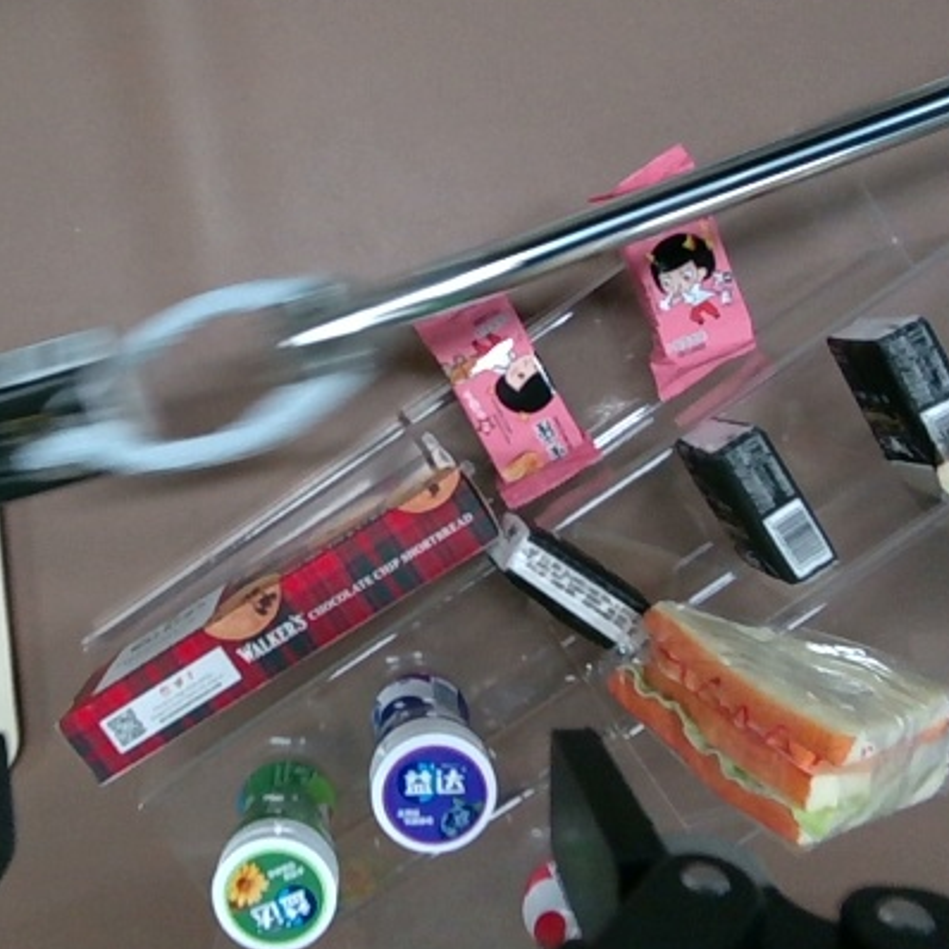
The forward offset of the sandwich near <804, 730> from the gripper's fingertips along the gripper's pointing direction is fifteen centimetres.
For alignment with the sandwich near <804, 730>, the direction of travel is right.
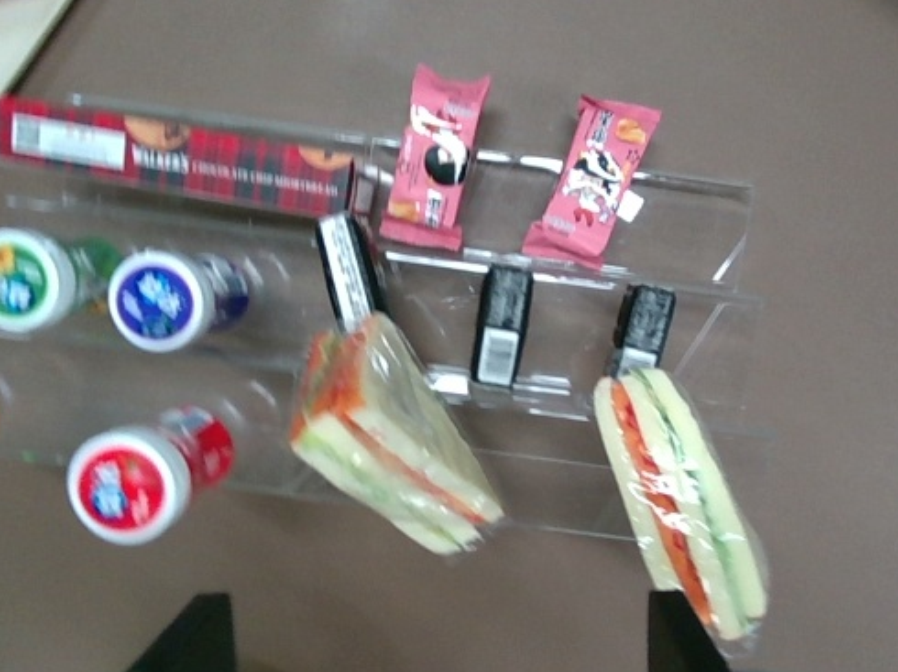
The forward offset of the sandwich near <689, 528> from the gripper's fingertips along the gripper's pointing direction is nineteen centimetres.
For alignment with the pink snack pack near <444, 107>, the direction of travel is left.
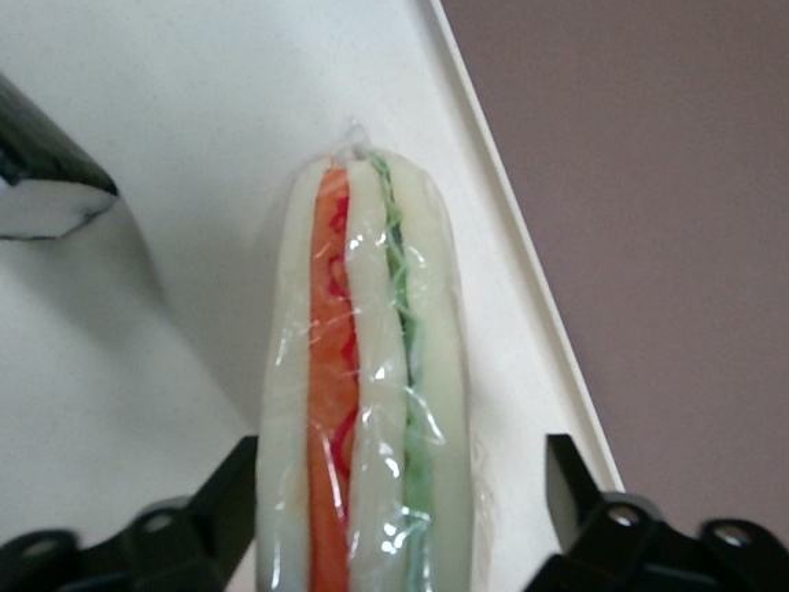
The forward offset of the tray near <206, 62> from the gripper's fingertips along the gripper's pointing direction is four centimetres.
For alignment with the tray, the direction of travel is left.
